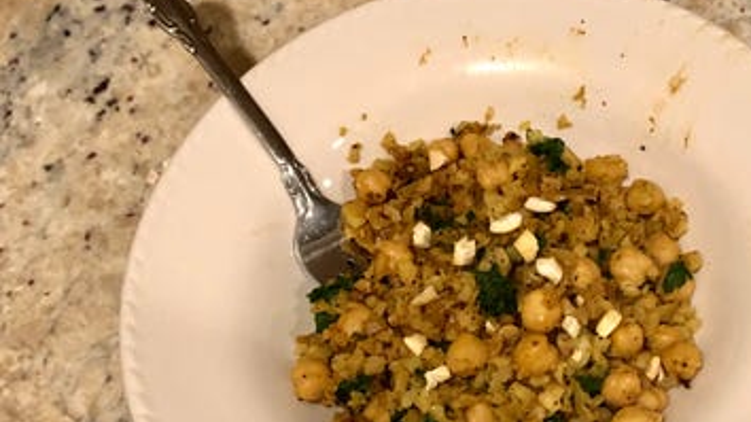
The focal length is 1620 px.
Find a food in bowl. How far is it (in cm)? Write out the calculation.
Pixel: (503, 310)
Endpoints: (291, 374), (699, 255)
Apparent size = √((699 - 291)² + (374 - 255)²) = 425 px
Physical size ≈ 15.0 cm
Depth = focal length · physical size / apparent size = 1620 · 15.0 / 425 = 57.2 cm
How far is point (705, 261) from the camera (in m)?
0.578
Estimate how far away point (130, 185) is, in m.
0.683
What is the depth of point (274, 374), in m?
0.573
